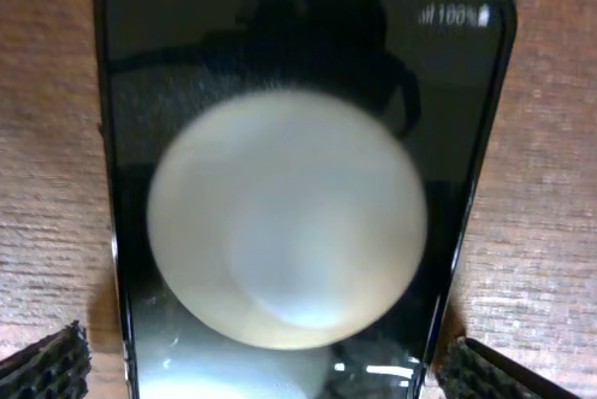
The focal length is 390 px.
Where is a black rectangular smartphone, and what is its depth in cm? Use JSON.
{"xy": [406, 56], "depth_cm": 7.2}
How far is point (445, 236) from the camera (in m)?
0.09
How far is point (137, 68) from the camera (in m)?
0.08
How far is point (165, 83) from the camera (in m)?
0.08
